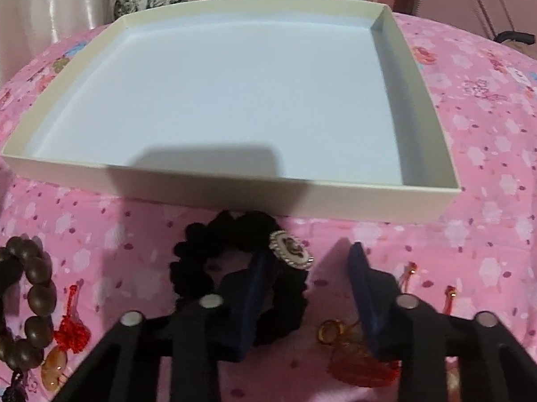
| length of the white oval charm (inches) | 0.9 |
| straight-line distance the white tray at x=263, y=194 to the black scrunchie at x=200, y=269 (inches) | 1.7 |
